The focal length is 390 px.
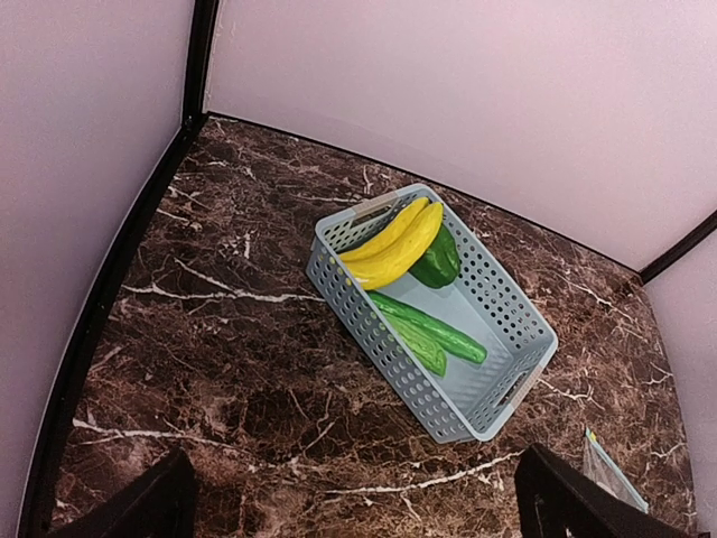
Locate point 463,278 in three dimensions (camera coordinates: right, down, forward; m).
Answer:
(0.165, 0.012, 0.538)

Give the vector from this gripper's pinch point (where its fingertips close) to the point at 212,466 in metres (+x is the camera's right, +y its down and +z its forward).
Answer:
(-0.133, 0.133, 0.226)

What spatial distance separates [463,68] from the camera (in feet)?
1.742

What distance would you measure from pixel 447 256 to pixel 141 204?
1.384ft

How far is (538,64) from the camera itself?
0.504m

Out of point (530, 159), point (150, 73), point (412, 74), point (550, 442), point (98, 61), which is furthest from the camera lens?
point (530, 159)

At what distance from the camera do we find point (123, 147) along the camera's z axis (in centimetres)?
39.1

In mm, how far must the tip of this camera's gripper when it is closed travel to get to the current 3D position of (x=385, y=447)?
330

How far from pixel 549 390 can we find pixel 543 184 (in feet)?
1.338

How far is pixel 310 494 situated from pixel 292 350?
15.9cm

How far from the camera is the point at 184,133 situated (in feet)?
1.899

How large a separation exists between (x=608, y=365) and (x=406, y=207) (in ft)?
1.644

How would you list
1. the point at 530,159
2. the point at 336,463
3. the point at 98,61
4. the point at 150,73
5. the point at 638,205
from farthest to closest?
the point at 638,205, the point at 530,159, the point at 150,73, the point at 336,463, the point at 98,61

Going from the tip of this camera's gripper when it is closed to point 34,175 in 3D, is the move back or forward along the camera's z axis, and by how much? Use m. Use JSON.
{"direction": "forward", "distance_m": 0.131}

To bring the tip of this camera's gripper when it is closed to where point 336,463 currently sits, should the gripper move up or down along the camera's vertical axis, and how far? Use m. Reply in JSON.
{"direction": "down", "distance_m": 0.144}

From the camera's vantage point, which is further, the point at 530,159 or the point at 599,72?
the point at 530,159

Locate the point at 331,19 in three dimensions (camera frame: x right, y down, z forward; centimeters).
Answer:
(-2.6, -37.0, 48.5)

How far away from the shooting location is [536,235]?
721 mm

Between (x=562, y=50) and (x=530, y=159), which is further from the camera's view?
(x=530, y=159)

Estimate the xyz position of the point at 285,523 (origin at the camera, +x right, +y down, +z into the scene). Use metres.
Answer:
(-0.061, 0.243, 0.310)

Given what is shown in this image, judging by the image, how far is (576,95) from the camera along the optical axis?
1.754 feet

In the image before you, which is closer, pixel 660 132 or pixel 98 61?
pixel 98 61

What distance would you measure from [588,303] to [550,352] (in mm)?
328

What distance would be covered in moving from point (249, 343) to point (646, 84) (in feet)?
2.500

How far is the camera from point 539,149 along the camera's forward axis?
0.632 m

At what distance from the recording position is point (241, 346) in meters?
0.398

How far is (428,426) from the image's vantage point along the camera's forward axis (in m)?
0.405
